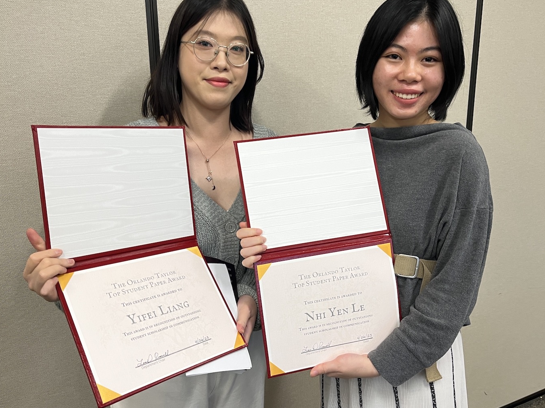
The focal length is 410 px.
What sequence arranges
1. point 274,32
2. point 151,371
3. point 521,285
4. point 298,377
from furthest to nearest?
point 521,285, point 298,377, point 274,32, point 151,371

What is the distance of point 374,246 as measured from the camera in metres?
0.87

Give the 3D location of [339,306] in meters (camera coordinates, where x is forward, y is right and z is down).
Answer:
(0.86, 0.14, 0.21)

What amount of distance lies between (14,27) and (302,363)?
1.09m

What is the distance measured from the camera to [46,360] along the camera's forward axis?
1.27 metres

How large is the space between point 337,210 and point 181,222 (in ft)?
1.10

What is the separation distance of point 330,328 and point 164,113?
0.66 metres

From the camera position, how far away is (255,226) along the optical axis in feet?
2.75

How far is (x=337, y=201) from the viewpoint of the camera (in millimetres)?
867

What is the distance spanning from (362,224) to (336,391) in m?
0.43

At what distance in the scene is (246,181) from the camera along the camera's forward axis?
83 cm

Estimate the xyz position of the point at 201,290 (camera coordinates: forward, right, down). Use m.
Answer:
(0.86, -0.15, 0.18)

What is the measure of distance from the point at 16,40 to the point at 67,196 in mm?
592

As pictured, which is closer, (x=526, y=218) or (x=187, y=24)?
(x=187, y=24)

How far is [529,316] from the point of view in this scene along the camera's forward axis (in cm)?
215

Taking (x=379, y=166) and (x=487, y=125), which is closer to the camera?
(x=379, y=166)

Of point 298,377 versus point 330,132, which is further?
point 298,377

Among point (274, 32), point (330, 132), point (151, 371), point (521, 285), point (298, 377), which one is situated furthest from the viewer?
point (521, 285)

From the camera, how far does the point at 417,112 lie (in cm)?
90

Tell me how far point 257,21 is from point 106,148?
76cm

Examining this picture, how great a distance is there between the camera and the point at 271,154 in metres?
0.85

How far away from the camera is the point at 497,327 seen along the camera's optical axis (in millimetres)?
2077

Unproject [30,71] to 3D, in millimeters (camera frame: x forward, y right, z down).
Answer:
(1094, -652, -358)
